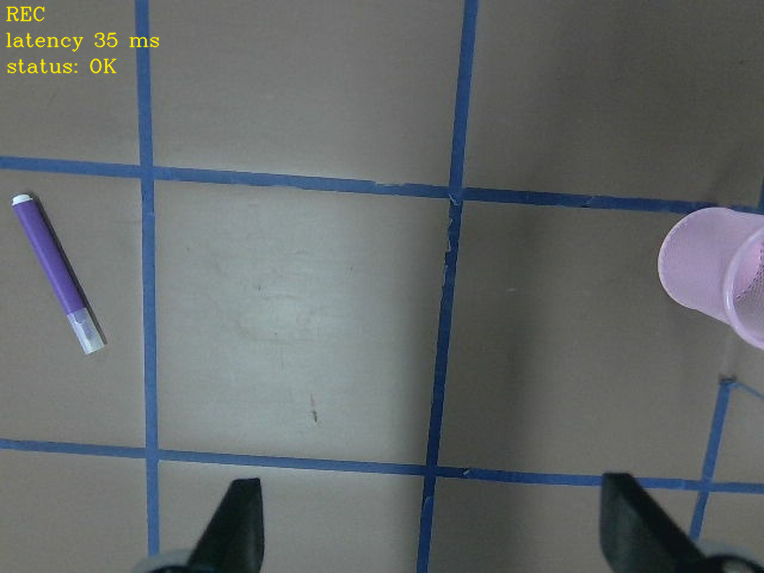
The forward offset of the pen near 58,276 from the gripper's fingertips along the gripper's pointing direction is 11.0 inches.
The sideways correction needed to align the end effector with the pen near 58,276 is 10.7 inches left.
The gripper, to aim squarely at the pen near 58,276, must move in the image up.
